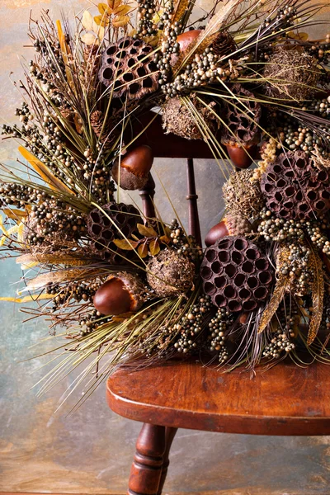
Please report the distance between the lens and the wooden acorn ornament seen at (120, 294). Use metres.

1.21 m

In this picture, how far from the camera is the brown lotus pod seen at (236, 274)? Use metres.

1.22 m

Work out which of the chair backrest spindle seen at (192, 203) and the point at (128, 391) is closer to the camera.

the point at (128, 391)

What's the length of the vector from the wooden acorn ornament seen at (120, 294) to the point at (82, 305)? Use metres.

0.11 m

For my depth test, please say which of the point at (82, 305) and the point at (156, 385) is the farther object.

the point at (82, 305)

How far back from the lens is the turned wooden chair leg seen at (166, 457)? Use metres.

1.37 m

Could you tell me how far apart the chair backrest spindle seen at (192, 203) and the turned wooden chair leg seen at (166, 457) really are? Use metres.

0.41 m

